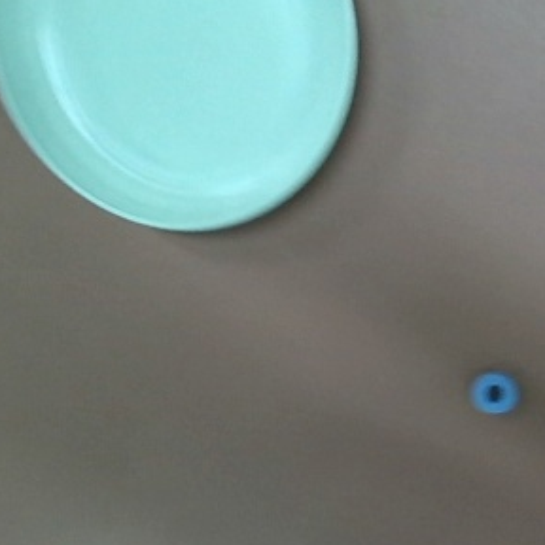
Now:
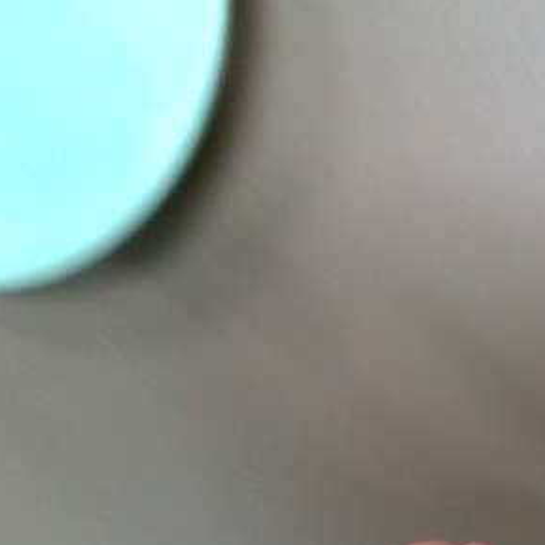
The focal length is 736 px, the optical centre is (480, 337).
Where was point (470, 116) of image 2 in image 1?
[500, 69]
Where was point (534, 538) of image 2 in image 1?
out of view
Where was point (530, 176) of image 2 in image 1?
[542, 99]
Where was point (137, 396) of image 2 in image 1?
[315, 284]
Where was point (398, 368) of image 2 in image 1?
[480, 230]
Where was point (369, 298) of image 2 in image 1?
[456, 190]
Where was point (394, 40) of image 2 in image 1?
[447, 32]
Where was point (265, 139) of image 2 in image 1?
[377, 105]
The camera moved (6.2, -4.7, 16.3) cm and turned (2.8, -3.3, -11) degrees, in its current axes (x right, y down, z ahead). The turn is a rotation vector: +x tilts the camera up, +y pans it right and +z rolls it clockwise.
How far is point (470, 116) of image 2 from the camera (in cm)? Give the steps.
Match in image 1: (500, 69)
Lens distortion: small
Corrected for the turn = (500, 69) rotated by (-2.8, 3.3, 11) degrees = (589, 120)
Parallax in x = 589 - 470 = 119 px
Pixels from centre = 589 - 480 = 109 px
Depth = (focal length · move right - pixels from centre · move ahead) / parallax = (736 · 6.2 - 109 · 16.3) / 119 = (4563.2 - 1776.7) / 119 = 2786.5 / 119 = 23.4 cm
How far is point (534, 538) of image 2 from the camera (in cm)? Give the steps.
Match in image 1: out of view, so can't triangulate
Depth ≈ 25.4 cm
